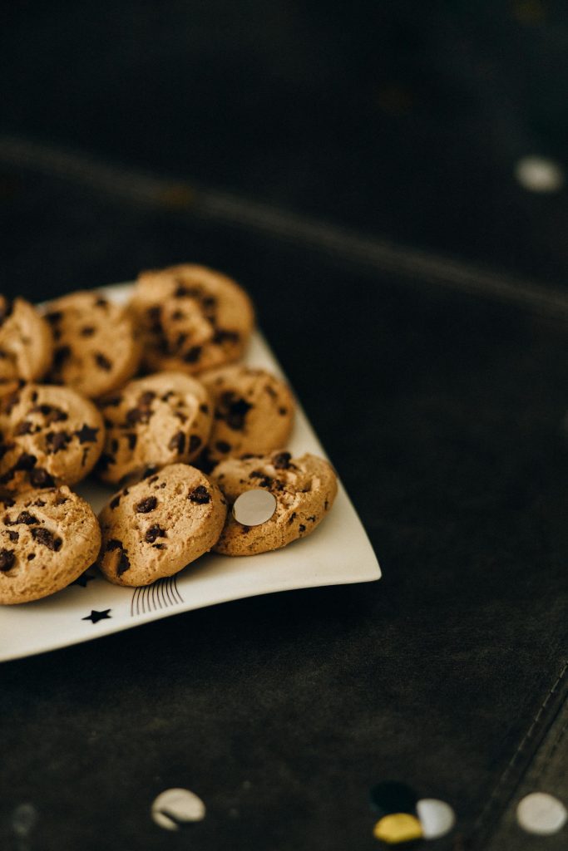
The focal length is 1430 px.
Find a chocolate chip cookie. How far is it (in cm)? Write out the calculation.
Pixel: (160, 525)
Edge pixels: (101, 569), (214, 484)
Size in pixels = √((214 − 101)² + (569 − 484)²) = 141 px
Real size ≈ 5.6 cm
Distance = focal length × real size / size in pixels = 1430 × 5.6 / 141 = 56.8 cm
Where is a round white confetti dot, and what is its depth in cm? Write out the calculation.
Pixel: (177, 809)
Edge pixels: (151, 812), (204, 804)
Size in pixels = √((204 − 151)² + (812 − 804)²) = 54 px
Real size ≈ 1.9 cm
Distance = focal length × real size / size in pixels = 1430 × 1.9 / 54 = 50.3 cm
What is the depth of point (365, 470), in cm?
66.8
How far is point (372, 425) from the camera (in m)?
0.697
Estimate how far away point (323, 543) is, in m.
0.571
